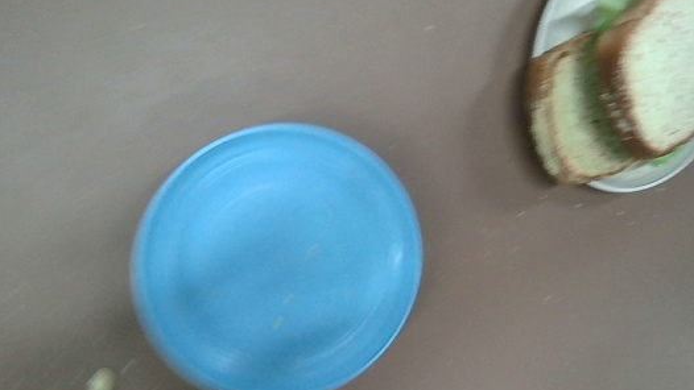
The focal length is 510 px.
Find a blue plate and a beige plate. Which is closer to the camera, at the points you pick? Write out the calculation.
Blue plate: at (276, 262), depth ≈ 37.1 cm
Beige plate: at (653, 183), depth ≈ 43.7 cm
Depths: 37.1 < 43.7
Closer to the camera: blue plate
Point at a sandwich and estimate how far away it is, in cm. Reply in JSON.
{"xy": [633, 71], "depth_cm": 34.2}
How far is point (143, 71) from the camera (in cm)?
32.6
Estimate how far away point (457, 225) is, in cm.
41.9
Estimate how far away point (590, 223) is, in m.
0.457
